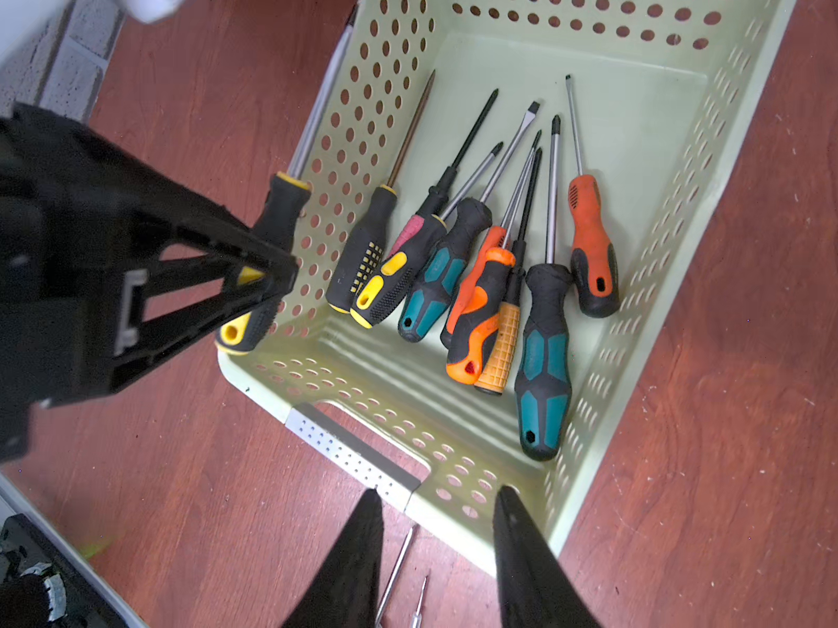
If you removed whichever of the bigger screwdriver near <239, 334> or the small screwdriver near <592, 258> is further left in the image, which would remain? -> The small screwdriver
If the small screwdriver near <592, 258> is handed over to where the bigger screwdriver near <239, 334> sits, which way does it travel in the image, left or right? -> Left
